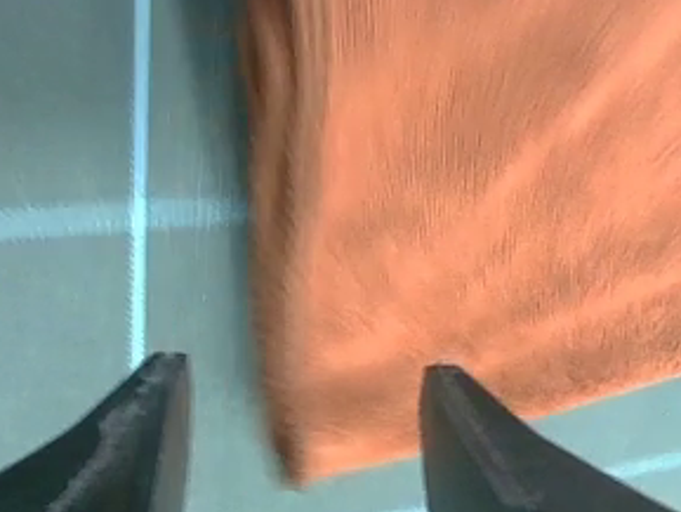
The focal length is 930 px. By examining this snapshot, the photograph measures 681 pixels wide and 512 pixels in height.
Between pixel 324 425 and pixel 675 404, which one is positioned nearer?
pixel 324 425

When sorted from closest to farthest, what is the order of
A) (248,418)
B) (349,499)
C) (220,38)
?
(220,38), (248,418), (349,499)

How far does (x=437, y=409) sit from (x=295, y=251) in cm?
7.8

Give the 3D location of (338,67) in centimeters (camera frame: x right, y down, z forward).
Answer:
(-0.1, -3.7, 18.1)

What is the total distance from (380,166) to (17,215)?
7.4 centimetres

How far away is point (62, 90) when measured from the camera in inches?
6.78

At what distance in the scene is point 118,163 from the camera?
0.603 feet

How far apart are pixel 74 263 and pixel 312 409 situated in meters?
0.073

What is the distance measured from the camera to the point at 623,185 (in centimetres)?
22.4

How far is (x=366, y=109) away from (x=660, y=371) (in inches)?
5.30

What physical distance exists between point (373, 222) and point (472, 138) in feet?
0.092

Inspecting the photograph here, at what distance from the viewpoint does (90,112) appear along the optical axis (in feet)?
0.579

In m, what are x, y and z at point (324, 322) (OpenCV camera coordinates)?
(-0.004, 0.015, 0.217)

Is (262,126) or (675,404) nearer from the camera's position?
(262,126)

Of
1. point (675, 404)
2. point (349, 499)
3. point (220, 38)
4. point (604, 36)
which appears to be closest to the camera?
point (220, 38)

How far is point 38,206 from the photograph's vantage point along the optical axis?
0.597 feet

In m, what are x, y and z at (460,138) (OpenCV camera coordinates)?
(0.025, -0.025, 0.199)

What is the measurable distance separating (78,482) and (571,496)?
49mm

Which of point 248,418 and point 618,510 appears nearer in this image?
point 618,510

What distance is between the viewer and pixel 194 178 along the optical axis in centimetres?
19.2

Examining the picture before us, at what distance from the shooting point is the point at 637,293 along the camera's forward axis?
245 mm

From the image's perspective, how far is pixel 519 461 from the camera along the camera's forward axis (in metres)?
0.099

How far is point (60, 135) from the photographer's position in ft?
0.579
